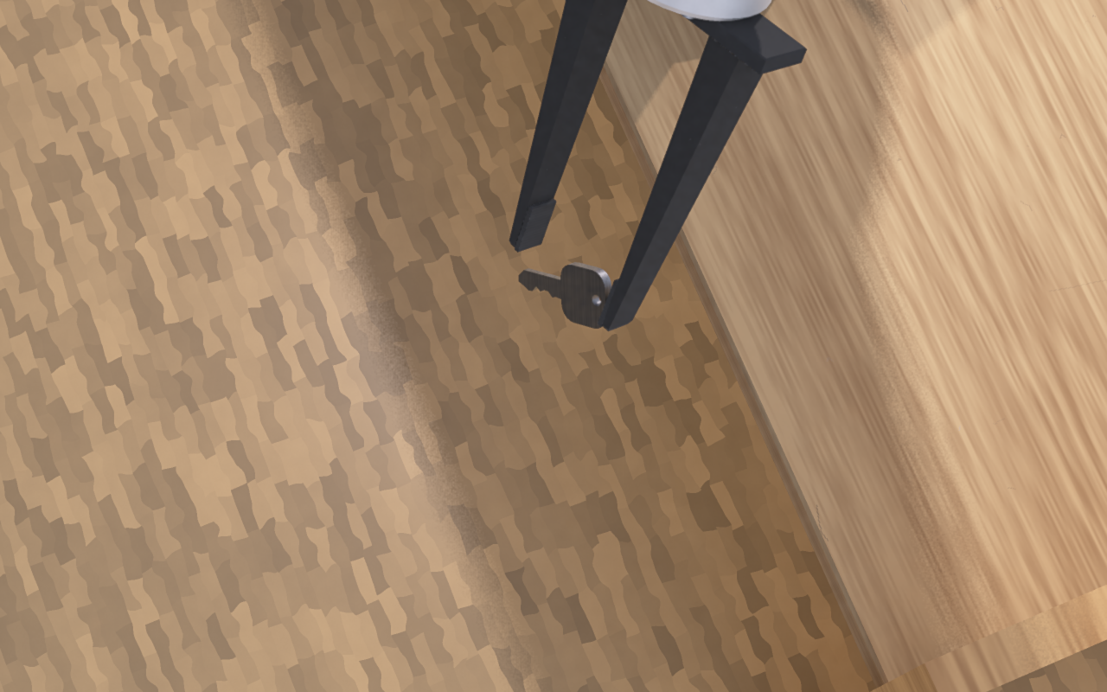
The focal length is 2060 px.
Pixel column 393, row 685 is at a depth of 6 ft.
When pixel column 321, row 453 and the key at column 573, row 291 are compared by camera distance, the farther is pixel column 321, row 453.
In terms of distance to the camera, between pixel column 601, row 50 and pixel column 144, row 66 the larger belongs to pixel column 144, row 66.
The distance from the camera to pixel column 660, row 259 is 2 ft.
